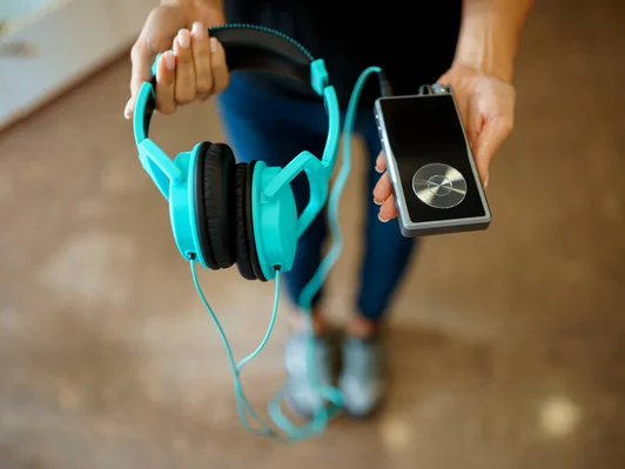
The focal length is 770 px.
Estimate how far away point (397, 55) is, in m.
0.691
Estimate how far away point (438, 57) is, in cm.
71.4
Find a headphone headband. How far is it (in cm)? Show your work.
Pixel: (241, 59)
Edge pixels: (135, 141), (326, 71)
Size in the image = sqrt((326 - 135)^2 + (141 - 71)^2) = 203 px
Real size ≈ 16.0 cm
Depth = focal length * real size / size in the image = 770 * 16.0 / 203 = 60.7 cm
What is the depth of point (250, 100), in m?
0.722
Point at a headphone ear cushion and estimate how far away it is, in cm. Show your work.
Pixel: (220, 203)
Edge pixels: (217, 143), (222, 268)
Size in the image = sqrt((222 - 217)^2 + (268 - 143)^2) = 125 px
Real size ≈ 8.5 cm
Depth = focal length * real size / size in the image = 770 * 8.5 / 125 = 52.4 cm
